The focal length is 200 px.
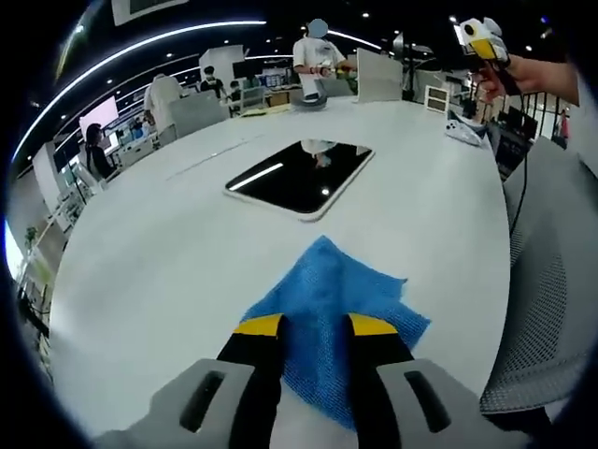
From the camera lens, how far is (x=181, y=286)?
154 mm

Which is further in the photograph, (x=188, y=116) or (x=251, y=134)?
(x=188, y=116)

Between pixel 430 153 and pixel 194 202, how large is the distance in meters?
0.46

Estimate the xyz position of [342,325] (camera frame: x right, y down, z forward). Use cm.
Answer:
(2.0, 5.8, 10.7)

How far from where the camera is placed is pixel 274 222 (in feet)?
0.69

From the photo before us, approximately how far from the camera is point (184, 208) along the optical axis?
0.836 feet

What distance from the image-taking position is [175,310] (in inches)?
5.31

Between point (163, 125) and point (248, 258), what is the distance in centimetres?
229.3

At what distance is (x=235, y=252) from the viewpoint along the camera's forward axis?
0.18 metres

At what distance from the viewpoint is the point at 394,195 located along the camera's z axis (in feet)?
0.76

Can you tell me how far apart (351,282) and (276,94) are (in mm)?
5036

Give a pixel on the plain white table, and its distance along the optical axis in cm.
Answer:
(168, 253), 18.8 cm

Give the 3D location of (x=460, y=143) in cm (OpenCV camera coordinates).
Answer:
(45.3, -25.7, 42.3)

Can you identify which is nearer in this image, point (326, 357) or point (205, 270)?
point (326, 357)

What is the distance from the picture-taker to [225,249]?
0.19 m

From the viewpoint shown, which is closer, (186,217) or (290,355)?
(290,355)

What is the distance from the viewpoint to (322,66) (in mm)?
1159

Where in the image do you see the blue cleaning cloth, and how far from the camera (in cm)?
(329, 309), 11.7 cm

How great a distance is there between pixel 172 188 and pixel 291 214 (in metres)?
0.28

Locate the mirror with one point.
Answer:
[299, 176]
